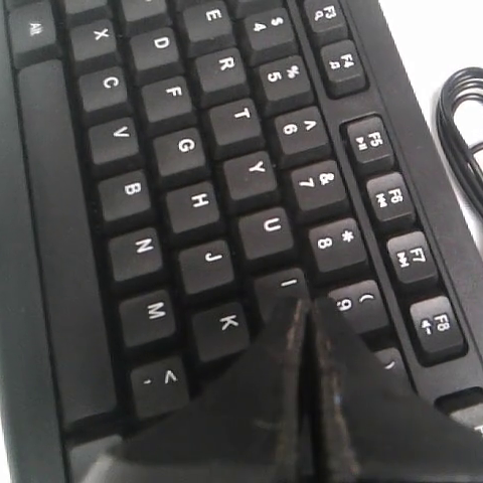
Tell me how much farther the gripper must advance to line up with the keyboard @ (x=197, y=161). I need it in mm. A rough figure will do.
50 millimetres
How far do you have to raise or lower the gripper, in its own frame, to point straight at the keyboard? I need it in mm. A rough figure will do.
up 37 millimetres
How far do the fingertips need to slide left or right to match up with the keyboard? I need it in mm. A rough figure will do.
left 33 millimetres
